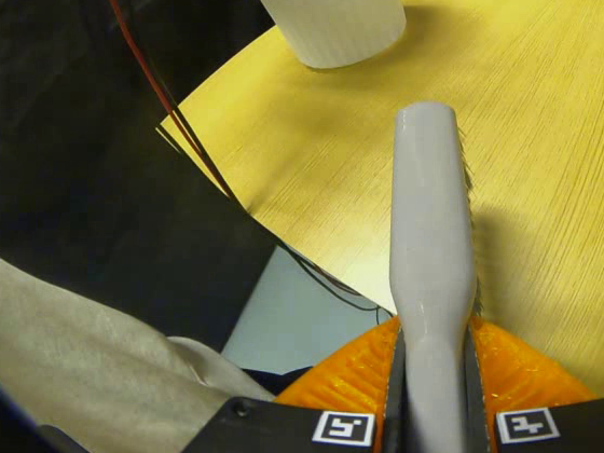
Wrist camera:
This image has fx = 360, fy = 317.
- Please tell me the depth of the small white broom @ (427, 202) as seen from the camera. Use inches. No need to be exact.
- Maybe 5 inches.
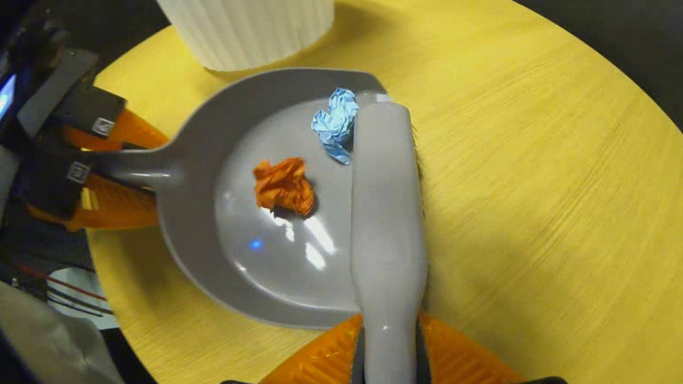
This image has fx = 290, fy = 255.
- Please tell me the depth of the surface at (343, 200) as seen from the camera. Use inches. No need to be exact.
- Maybe 8 inches.
